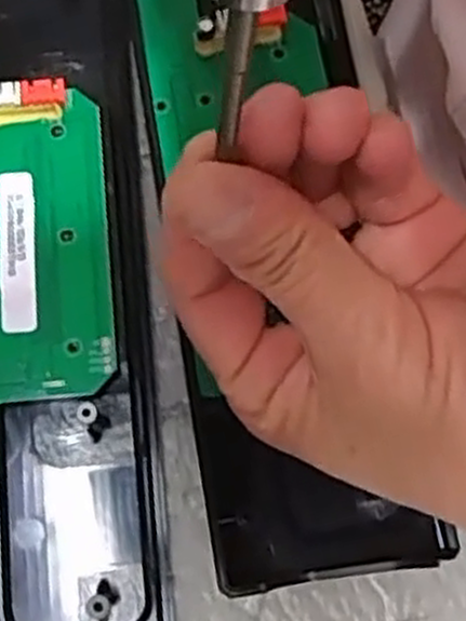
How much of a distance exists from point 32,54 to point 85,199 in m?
0.06

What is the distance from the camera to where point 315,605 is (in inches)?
9.59

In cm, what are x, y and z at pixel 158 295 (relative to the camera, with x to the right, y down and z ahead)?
(-2.3, -0.5, 26.3)

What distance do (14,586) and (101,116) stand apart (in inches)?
5.63

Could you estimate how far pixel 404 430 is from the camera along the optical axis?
166 mm

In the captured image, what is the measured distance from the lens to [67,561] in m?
0.24

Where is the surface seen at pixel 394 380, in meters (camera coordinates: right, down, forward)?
(0.030, 0.013, 0.161)

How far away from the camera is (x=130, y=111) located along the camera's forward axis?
275 millimetres

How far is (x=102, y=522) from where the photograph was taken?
238 mm

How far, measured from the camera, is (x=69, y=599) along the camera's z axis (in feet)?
0.77

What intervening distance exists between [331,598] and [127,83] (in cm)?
17.1

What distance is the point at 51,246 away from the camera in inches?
9.90

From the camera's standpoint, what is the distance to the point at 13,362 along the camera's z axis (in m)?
0.24

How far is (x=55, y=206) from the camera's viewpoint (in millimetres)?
255

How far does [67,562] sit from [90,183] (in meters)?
0.11

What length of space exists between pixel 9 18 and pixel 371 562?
0.20m

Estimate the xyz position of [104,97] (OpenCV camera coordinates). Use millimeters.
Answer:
(-41, -67, 271)
